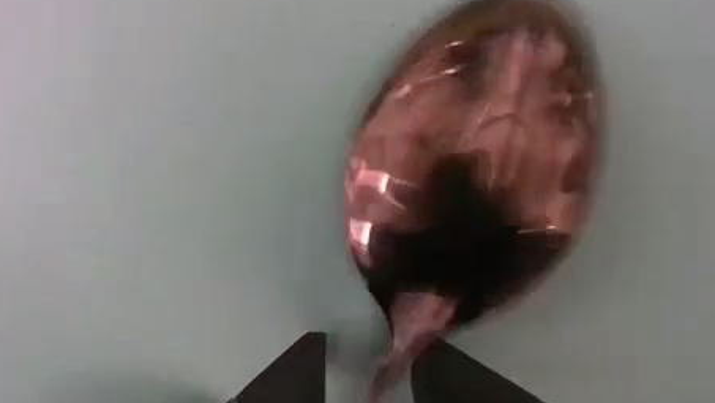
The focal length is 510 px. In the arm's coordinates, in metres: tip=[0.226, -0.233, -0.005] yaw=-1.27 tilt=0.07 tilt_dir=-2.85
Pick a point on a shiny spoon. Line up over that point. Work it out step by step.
Shiny spoon: pixel (477, 157)
Where the gripper would land: (370, 351)
Gap right in the picture: about 0.016 m
Gap up in the picture: about 0.043 m
Picture right, in the arm's axes = (cos(yaw), sin(yaw)) = (cos(-1.27), sin(-1.27)) = (0.296, -0.955)
Picture up, in the arm's axes = (-sin(yaw), cos(yaw)) = (0.955, 0.296)
Move = gap right * picture right + gap up * picture up = 0.016 * (0.296, -0.955) + 0.043 * (0.955, 0.296) = (0.046, -0.003) m
New position = tip + move = (0.226, -0.233) + (0.046, -0.003) = (0.272, -0.236) m
Distance to move = sqrt(0.046^2 + (-0.003)^2) = 0.046 m
Lined up before moving (within 0.02 m)? 0.046 >= 0.02, so no
